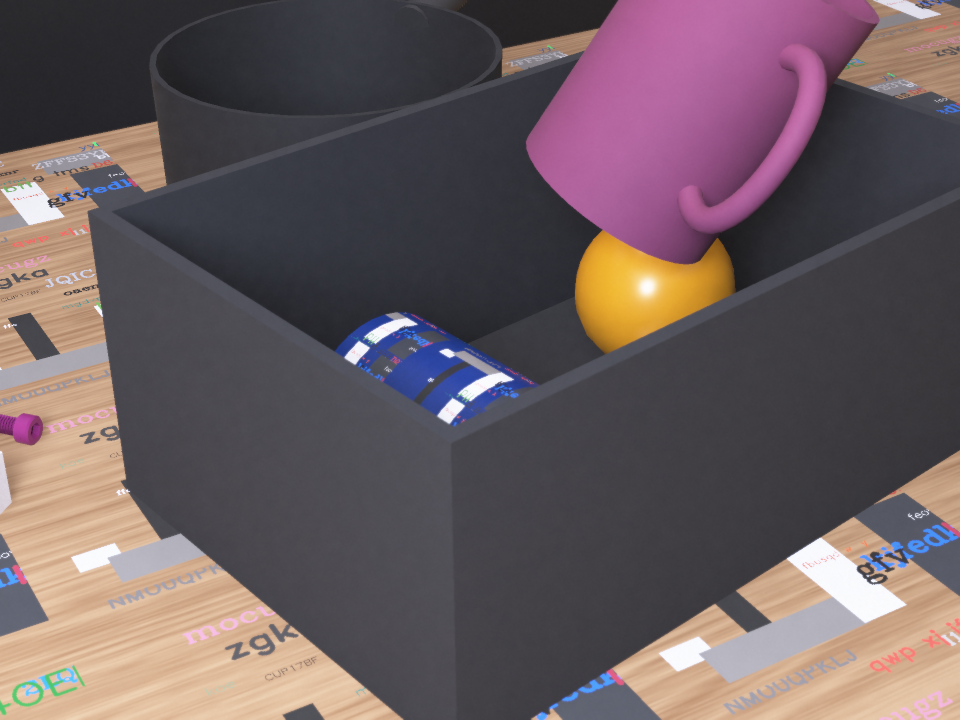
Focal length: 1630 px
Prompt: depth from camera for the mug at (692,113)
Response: It's 59.5 cm away.

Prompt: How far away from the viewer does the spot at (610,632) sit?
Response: 53.8 cm from the camera.

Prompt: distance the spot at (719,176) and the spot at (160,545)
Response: I get 25.0 cm.

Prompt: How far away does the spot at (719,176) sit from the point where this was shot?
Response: About 61.0 cm.

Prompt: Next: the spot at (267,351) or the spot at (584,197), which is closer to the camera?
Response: Going with the spot at (267,351).

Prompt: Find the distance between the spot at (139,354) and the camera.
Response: Around 58.6 cm.

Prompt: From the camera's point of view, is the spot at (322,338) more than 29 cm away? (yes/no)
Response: yes

